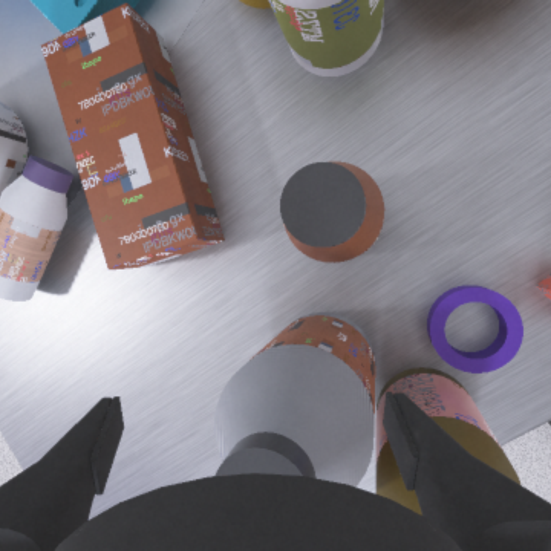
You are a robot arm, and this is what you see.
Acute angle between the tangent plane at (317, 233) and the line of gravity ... 90°
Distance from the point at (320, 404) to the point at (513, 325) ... 152mm
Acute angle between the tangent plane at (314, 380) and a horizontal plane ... 61°
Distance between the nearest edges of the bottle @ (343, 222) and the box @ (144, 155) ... 57mm
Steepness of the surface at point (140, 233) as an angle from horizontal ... 0°
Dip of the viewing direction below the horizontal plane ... 78°
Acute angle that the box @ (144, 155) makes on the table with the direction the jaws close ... 73°
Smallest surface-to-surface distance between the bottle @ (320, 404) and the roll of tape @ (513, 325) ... 34mm
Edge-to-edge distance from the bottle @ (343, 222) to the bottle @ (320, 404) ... 36mm
